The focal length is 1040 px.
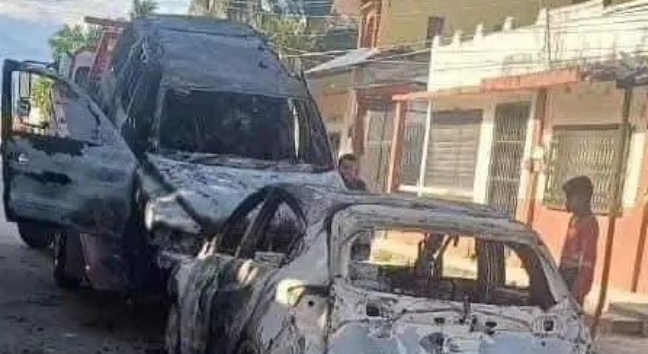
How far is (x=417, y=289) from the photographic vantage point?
598 centimetres

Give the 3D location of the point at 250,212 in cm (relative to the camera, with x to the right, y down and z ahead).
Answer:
(-49, 24, 695)

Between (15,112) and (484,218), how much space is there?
5.72 meters

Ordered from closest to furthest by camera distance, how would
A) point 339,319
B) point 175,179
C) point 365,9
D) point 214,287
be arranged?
point 339,319 → point 214,287 → point 175,179 → point 365,9

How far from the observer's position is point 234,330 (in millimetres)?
5933

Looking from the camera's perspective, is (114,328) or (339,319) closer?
(339,319)

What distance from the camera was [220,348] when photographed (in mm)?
6166

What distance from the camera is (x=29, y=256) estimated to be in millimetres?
13191

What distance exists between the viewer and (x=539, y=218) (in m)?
17.6

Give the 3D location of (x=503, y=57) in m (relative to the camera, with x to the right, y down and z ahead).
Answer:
(3.55, -2.37, 20.90)

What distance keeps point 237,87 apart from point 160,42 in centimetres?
124

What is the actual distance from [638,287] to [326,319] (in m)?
10.1

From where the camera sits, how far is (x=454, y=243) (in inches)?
262

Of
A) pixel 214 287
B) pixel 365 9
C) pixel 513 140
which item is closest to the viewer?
pixel 214 287

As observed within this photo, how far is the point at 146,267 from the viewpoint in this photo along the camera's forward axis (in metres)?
8.34

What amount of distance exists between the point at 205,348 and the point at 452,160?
1589 centimetres

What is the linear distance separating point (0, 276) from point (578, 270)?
6249mm

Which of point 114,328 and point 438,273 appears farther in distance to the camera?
point 114,328

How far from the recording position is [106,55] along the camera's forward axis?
1383 centimetres

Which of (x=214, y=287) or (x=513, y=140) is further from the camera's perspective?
(x=513, y=140)

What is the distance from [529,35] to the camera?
19767 millimetres

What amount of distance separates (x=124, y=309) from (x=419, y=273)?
3.86 metres

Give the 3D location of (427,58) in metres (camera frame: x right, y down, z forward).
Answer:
(3.08, -3.52, 31.23)
